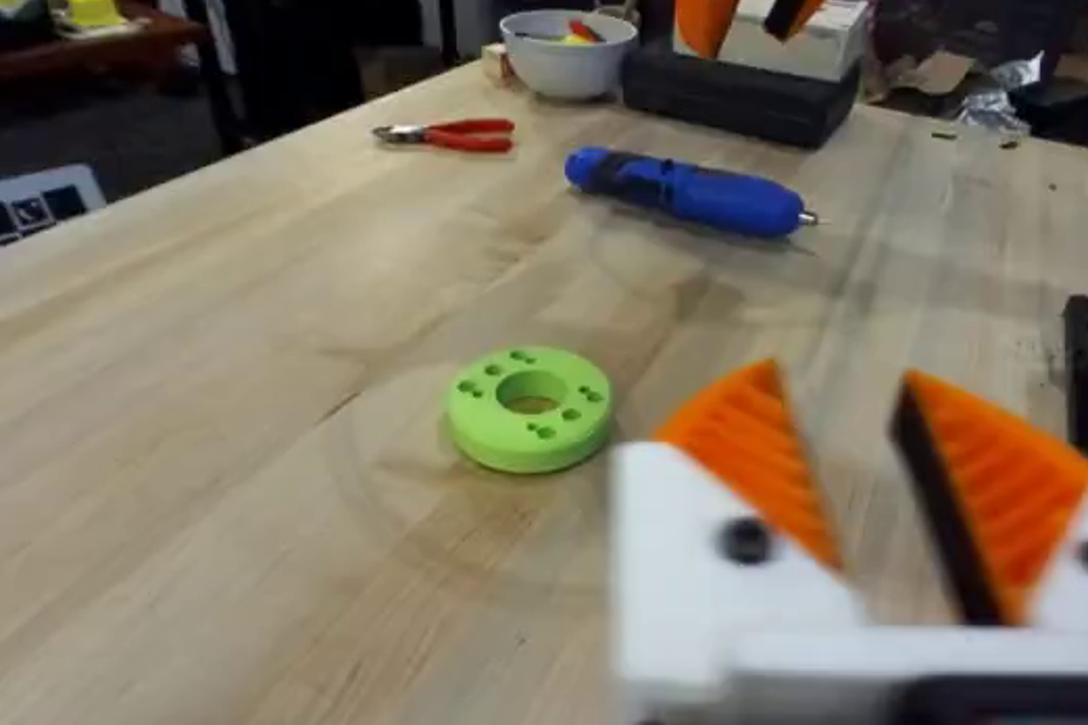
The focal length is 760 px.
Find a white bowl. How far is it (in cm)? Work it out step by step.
Location: (570, 71)
Opposite edges: (509, 55), (624, 55)
Span in the image = 624 - 509 = 115 px
Actual span ≈ 12.3 cm
Depth = focal length * actual span / span in the image = 760 * 12.3 / 115 = 81.3 cm
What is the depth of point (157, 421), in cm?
40.0
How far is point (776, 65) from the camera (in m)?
0.796
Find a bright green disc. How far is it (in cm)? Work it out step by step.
Location: (528, 398)
Opposite edges: (447, 409), (609, 409)
Span in the image = 609 - 447 = 162 px
Actual span ≈ 8.4 cm
Depth = focal length * actual span / span in the image = 760 * 8.4 / 162 = 39.4 cm
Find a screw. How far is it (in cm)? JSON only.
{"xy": [745, 544], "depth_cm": 11.0}
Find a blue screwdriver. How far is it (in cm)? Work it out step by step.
Location: (736, 203)
Opposite edges: (566, 169), (818, 219)
Span in the image = sqrt((818 - 566)^2 + (219 - 169)^2) = 257 px
Actual span ≈ 21.8 cm
Depth = focal length * actual span / span in the image = 760 * 21.8 / 257 = 64.5 cm
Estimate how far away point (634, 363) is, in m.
0.471
